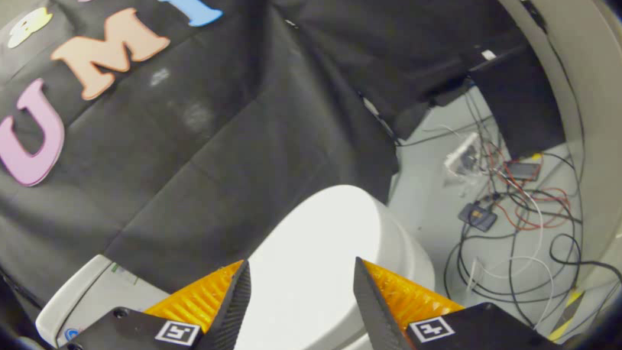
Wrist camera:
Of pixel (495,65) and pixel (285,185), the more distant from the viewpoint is pixel (285,185).
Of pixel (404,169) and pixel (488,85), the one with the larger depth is pixel (404,169).
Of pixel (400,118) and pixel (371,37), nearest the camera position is pixel (371,37).
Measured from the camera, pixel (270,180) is 32.7 in away.
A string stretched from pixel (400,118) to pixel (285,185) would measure 29.9 in.
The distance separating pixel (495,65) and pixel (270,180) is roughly 30.6 in.
